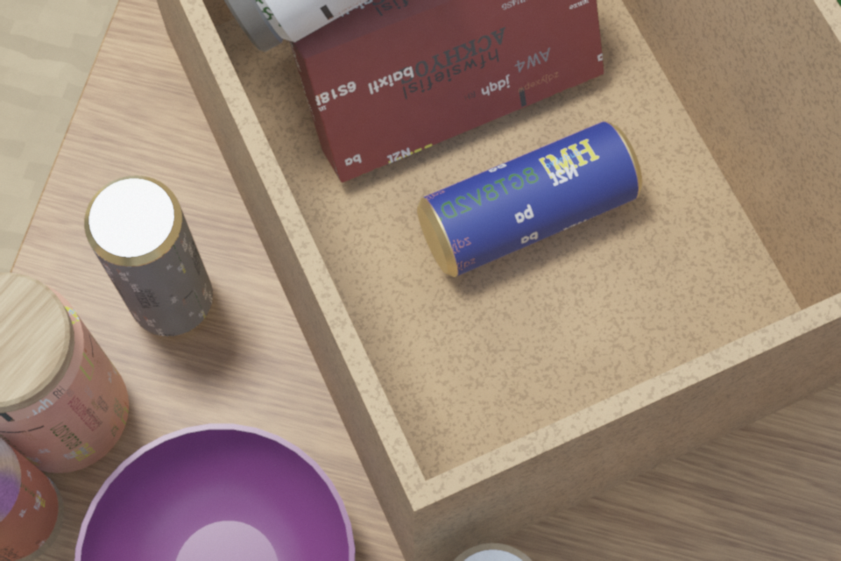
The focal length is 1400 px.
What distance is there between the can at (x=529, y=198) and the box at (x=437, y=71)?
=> Just about 0.097 metres.
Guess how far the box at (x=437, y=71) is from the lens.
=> Maybe 0.863 metres.
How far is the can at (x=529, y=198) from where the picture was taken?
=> About 0.848 metres from the camera.
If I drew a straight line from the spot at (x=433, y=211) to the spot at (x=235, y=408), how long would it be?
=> Close to 0.171 metres.
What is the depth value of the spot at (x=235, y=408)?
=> Estimated at 0.859 metres.
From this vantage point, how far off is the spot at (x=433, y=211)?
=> Depth: 0.845 metres.
